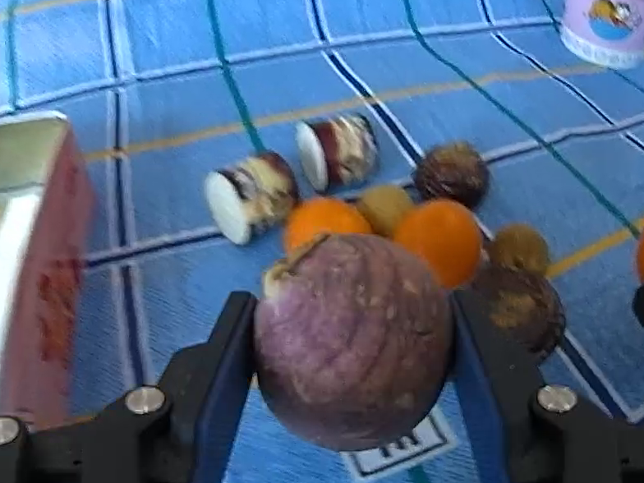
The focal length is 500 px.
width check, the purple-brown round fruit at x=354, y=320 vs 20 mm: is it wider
yes

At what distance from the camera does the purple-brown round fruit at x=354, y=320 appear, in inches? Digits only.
3.6

